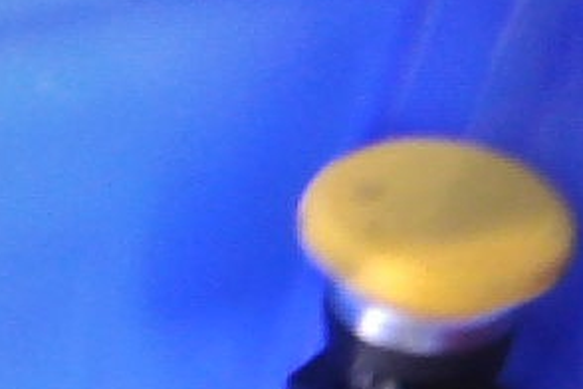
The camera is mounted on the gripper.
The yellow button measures 3.7 cm across.
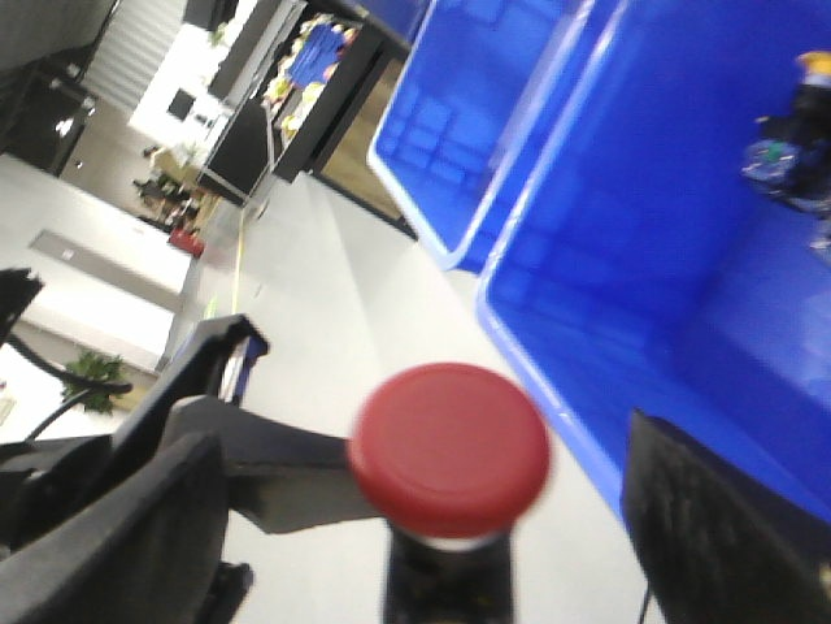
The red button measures 3.7 cm across.
